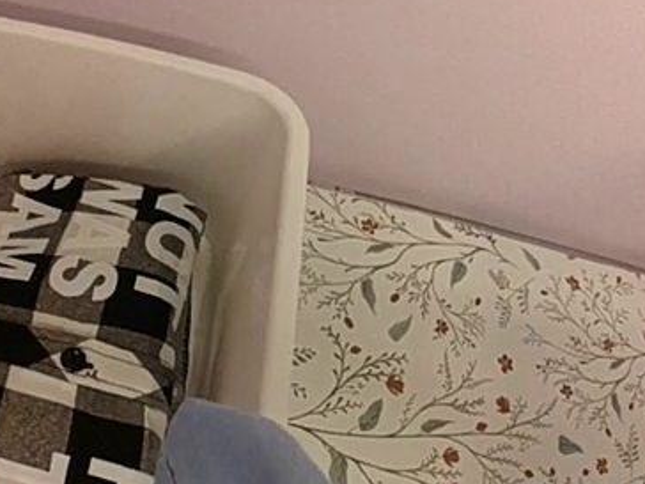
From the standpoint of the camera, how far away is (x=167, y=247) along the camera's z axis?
341mm

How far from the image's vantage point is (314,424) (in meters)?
0.429

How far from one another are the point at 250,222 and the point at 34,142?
0.520 ft

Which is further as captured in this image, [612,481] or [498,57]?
[612,481]

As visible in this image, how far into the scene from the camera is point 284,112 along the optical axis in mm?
338

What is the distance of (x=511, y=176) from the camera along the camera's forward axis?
1.774 ft

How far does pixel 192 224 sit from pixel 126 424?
138mm

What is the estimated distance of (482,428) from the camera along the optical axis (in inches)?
18.74

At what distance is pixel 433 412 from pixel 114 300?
0.280 meters

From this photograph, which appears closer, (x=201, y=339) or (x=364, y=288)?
(x=201, y=339)

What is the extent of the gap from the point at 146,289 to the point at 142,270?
0.51 inches

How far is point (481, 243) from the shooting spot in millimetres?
577

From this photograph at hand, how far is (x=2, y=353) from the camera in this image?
262mm

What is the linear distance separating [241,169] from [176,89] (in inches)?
2.63

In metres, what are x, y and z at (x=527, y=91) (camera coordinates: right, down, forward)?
(0.161, -0.120, 0.450)

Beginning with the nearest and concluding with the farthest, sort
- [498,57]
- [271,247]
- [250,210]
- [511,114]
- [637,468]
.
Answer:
[271,247] → [250,210] → [498,57] → [511,114] → [637,468]

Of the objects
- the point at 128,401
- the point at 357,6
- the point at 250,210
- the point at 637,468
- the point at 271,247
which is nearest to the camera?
the point at 128,401

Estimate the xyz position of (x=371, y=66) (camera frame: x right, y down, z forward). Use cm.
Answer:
(3.6, -13.0, 43.6)

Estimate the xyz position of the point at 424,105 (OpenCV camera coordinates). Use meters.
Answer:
(0.081, -0.109, 0.471)

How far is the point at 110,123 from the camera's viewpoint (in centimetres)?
35.9

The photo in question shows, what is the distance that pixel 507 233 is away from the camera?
0.615 metres

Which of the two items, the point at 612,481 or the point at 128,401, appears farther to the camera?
the point at 612,481

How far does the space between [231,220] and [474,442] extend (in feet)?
0.873
